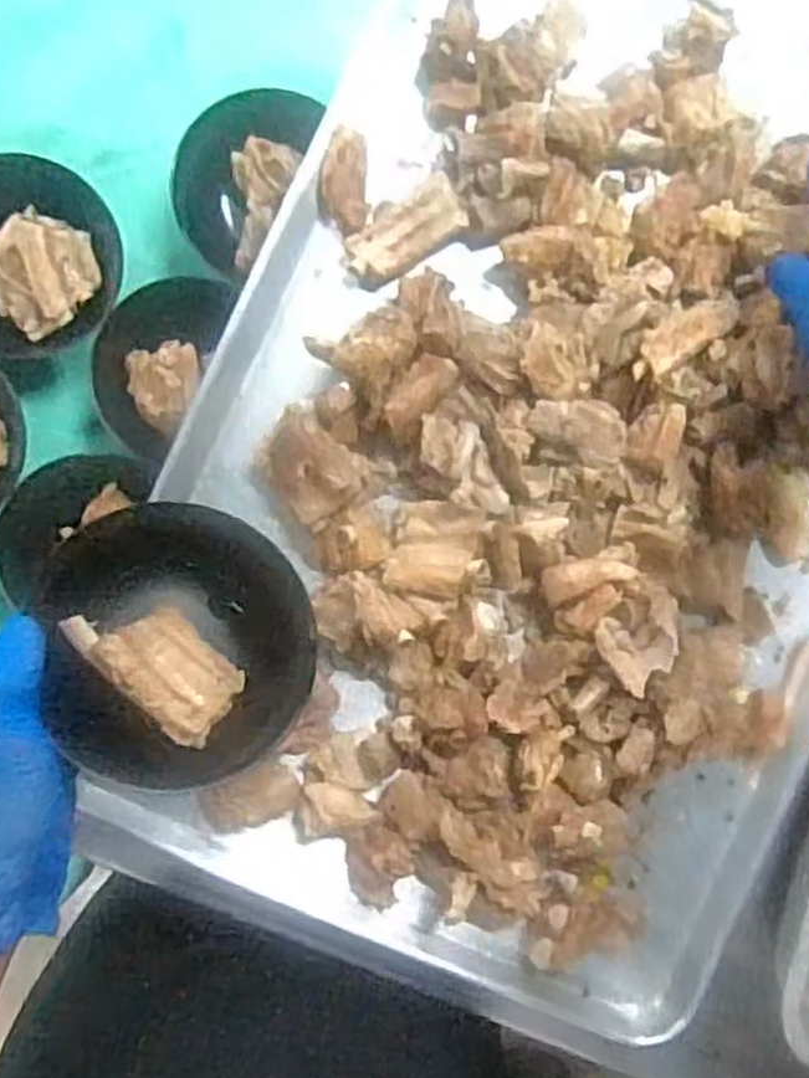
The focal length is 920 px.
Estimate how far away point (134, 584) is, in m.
0.45
